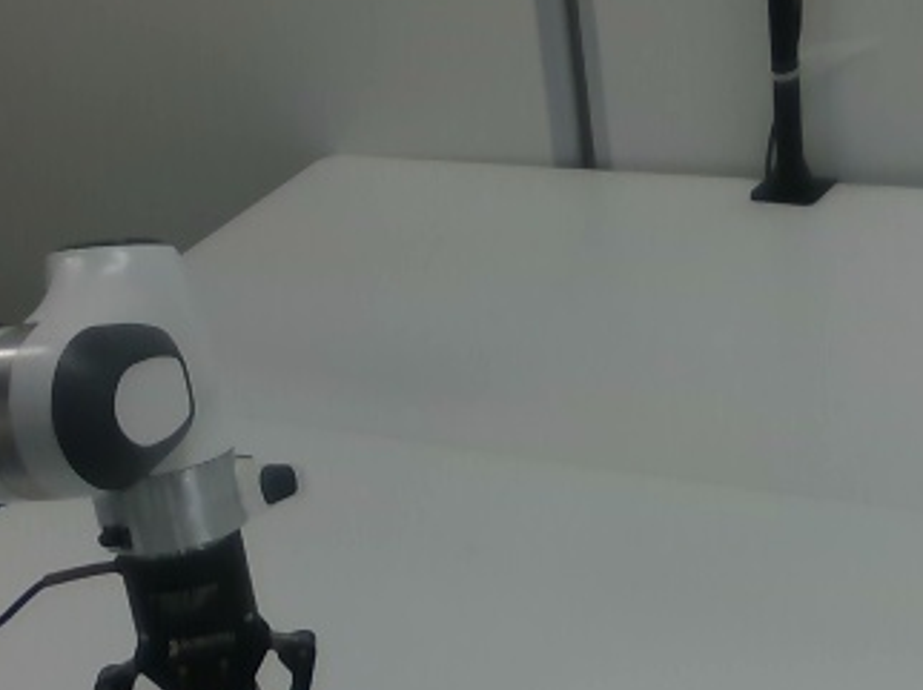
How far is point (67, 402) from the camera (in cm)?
90.1
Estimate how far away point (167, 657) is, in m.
1.070
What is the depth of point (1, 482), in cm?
93.0
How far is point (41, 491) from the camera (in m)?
0.933
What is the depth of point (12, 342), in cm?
92.1
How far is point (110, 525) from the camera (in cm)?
102.1
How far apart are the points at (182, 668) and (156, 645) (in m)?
0.022
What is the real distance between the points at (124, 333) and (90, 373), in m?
0.045
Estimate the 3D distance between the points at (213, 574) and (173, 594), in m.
0.026
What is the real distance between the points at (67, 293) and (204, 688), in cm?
26.4
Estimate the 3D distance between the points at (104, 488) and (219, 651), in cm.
17.1
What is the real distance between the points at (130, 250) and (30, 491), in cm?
15.0
